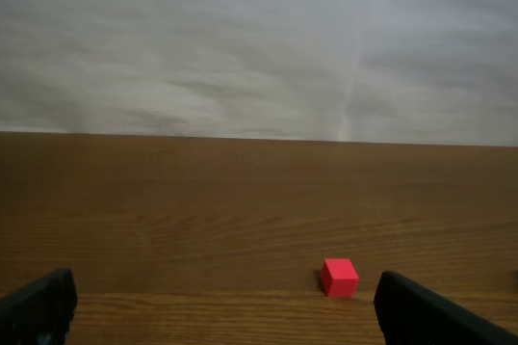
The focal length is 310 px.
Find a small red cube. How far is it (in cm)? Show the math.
Pixel: (338, 276)
Edge pixels: (339, 258), (339, 296)
Size in pixels = 296 - 258 = 38 px
Physical size ~ 3.6 cm
Depth = focal length * physical size / size in pixels = 310 * 3.6 / 38 = 29.4 cm
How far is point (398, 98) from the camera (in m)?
0.620
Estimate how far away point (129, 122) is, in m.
0.629
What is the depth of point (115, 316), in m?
0.281
